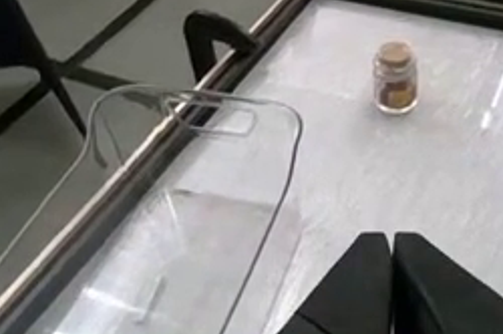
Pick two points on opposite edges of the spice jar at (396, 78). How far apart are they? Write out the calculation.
True span ≈ 6.8 cm
Edges: (396, 43), (396, 113)
Apparent span = 113 - 43 = 70 px
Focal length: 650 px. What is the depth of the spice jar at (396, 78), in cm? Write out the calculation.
Distance = focal length · true span / apparent span = 650 · 6.8 / 70 = 63.1 cm
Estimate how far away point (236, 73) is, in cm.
68.4
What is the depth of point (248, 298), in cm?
49.2
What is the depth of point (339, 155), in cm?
59.6
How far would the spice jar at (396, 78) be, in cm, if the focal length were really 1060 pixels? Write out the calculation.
Distance = focal length · true span / apparent span = 1060 · 6.8 / 70 = 103.0 cm
